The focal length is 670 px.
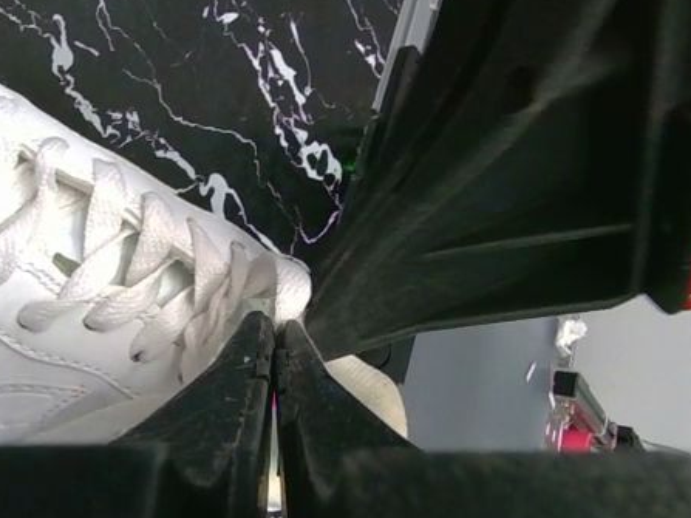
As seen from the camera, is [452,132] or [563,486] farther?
[452,132]

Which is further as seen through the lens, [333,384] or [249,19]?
[249,19]

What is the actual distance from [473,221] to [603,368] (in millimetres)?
2310

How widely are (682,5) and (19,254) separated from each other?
13.6cm

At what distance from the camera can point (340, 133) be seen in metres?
0.411

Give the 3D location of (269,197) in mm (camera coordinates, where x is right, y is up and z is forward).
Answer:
(-41, 33, 353)

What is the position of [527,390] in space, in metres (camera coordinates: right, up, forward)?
(0.194, -0.141, 0.745)

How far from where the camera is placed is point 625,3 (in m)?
0.120

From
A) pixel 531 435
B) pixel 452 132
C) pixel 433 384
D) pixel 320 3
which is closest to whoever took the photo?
pixel 452 132

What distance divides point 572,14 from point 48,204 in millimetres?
112

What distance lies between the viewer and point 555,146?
0.144m

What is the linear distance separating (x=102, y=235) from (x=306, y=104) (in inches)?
9.69

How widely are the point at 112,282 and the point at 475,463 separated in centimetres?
13.4

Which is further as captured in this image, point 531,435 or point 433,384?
point 531,435

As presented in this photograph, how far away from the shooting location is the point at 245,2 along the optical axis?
33.1 centimetres

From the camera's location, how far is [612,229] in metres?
0.150

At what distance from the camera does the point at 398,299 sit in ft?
0.527

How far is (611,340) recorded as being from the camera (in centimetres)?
232.3

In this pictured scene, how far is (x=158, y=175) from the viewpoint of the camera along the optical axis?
0.286m

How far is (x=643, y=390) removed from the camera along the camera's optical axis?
2.202m

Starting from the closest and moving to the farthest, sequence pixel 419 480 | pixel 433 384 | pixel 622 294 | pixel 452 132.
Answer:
pixel 419 480 → pixel 452 132 → pixel 622 294 → pixel 433 384

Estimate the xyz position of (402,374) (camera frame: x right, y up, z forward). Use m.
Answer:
(0.040, -0.083, 0.488)

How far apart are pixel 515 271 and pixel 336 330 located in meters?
0.045
